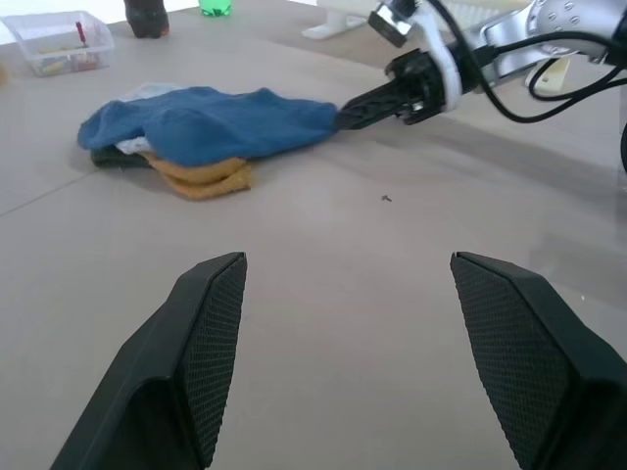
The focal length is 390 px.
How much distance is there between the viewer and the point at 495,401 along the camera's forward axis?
0.082 m

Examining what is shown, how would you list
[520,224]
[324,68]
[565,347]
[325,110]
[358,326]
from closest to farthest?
1. [565,347]
2. [358,326]
3. [520,224]
4. [325,110]
5. [324,68]

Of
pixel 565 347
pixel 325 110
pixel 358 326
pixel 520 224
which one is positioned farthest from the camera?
pixel 325 110

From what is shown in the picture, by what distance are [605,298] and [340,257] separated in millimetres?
146

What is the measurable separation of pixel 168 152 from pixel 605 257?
0.291 m

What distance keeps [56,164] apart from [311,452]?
294 millimetres

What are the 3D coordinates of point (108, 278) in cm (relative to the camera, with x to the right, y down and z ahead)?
(-11.2, 2.2, 20.8)

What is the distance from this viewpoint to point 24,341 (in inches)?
6.91

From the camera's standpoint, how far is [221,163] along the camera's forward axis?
27.9 cm

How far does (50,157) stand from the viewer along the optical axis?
0.311 metres

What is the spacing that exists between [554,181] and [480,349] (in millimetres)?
261

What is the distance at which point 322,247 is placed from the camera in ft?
0.763

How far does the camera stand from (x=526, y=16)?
11.95 inches

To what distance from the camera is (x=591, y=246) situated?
0.785 ft

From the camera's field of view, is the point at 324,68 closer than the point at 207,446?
No

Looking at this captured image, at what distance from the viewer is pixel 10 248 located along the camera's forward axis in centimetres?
22.5

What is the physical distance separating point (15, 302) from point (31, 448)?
84 millimetres

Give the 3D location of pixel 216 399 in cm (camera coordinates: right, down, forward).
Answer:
(-1.9, 3.2, 7.5)

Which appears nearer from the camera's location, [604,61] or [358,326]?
[358,326]

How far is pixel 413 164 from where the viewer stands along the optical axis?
311 millimetres

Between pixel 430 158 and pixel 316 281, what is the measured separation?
0.559 ft

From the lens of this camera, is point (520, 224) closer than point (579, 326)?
No

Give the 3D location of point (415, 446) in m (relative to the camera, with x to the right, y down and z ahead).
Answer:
(0.035, 0.073, 0.133)
